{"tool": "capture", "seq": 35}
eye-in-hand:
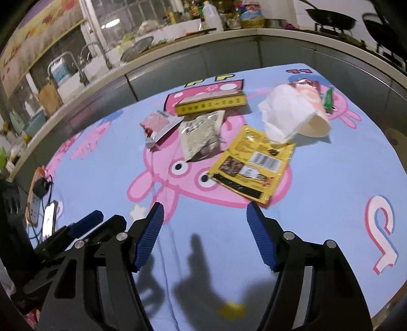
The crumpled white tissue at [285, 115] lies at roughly 18.1 cm from the camera.
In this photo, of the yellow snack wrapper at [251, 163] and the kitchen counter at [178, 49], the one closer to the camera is the yellow snack wrapper.
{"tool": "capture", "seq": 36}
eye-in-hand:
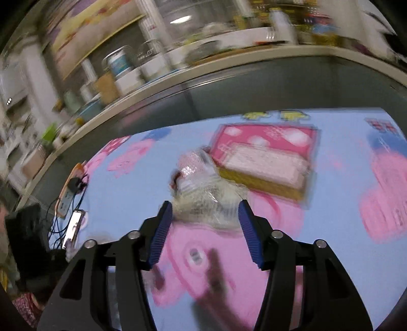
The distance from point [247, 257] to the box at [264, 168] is 10.7 cm.
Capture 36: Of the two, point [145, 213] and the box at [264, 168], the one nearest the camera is the box at [264, 168].
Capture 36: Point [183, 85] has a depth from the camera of 59.4 cm.
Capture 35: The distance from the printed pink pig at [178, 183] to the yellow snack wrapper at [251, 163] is 9.7 cm.
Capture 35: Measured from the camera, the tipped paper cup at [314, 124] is 17.0 cm away.
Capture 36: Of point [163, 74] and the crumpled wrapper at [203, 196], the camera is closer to the crumpled wrapper at [203, 196].
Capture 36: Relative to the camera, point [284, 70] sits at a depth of 52.7 cm.
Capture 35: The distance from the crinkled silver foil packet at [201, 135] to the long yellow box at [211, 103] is 7.1 cm.
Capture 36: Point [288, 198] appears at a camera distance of 16.3 cm.
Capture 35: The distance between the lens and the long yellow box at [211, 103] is 24.8 cm.
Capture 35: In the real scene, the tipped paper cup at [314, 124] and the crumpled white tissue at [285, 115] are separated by 4.6 cm, point to point.
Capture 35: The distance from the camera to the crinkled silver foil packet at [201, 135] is 21.7 cm.
